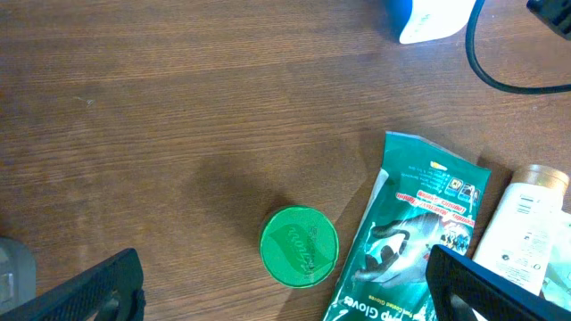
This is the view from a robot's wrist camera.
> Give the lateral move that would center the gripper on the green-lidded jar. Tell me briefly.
For the green-lidded jar: 0.4 inches to the right.
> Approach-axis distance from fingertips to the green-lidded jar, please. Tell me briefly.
About 4.7 inches along the axis.
